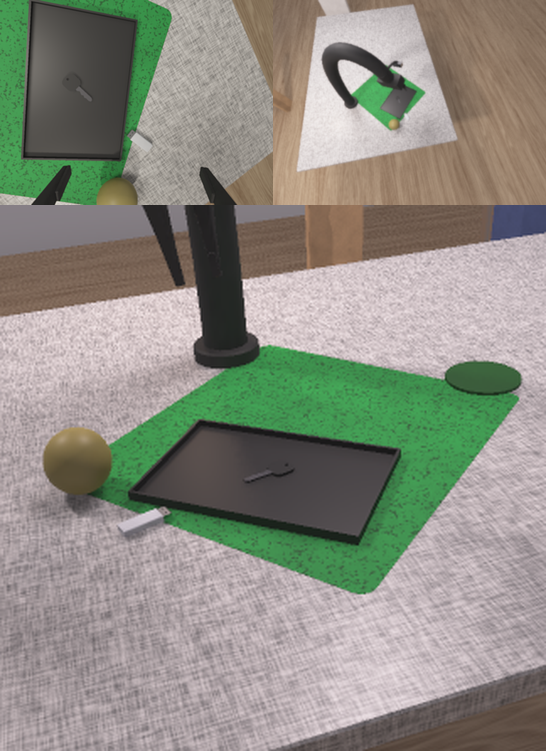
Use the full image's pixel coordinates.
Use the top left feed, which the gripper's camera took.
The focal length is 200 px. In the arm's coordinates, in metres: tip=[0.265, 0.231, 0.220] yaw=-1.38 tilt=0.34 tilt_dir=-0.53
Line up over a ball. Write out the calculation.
Ball: pixel (117, 193)
Where the gripper would land: (107, 108)
Error right in the image ≈ 0.010 m
Error up in the image ≈ -0.120 m
Image right, in the arm's axes = (cos(yaw), sin(yaw)) = (cos(-1.38), sin(-1.38)) = (0.190, -0.982)
Image up, in the arm's axes = (-sin(yaw), cos(yaw)) = (0.982, 0.190)
Move = error right × image right + error up × image up = 0.010 × (0.190, -0.982) + (-0.120) × (0.982, 0.190) = (-0.116, -0.033) m
Goal = tip + move = (0.265, 0.231) + (-0.116, -0.033) = (0.149, 0.198) m
Distance to move = √((-0.116)² + (-0.033)²) = 0.121 m
Lined up already (within 0.02 m)? 0.121 ≥ 0.02, so no
